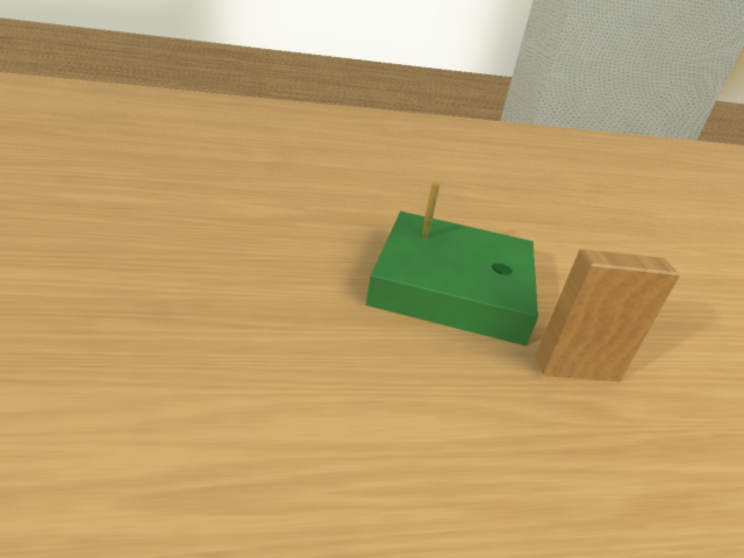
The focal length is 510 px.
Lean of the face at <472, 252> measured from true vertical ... 90°
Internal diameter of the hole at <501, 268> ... 1 cm
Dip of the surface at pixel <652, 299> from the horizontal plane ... 90°
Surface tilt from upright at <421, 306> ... 0°
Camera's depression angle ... 33°
